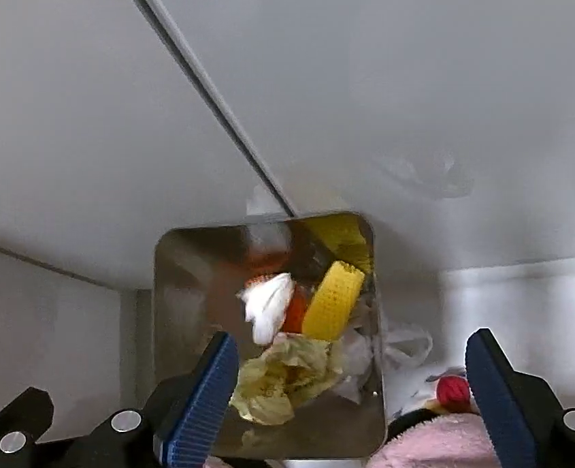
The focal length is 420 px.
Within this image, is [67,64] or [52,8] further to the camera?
[67,64]

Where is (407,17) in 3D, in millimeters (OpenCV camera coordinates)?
(39, -75, 126)

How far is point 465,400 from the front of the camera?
506mm

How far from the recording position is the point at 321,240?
329 millimetres

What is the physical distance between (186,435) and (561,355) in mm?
589

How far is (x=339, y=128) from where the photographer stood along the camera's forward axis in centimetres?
20.1

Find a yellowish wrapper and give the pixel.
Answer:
(285, 377)

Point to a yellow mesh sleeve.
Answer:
(331, 308)

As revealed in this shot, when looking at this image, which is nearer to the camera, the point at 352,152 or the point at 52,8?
the point at 52,8

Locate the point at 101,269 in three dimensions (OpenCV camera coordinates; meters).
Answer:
(-0.245, 0.045, 0.509)

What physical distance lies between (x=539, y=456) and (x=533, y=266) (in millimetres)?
556

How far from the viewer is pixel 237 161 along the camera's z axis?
0.771 ft

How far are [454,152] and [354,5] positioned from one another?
127 mm

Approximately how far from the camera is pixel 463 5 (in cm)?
11.7

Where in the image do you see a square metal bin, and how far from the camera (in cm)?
(173, 325), 32.5 cm

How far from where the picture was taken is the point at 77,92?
164 millimetres

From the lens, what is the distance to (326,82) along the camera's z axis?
0.17 meters

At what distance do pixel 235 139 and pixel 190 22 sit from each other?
3.38 inches

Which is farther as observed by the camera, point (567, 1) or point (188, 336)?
point (188, 336)

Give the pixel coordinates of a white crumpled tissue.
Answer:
(268,306)

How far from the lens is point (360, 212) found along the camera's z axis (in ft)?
1.04
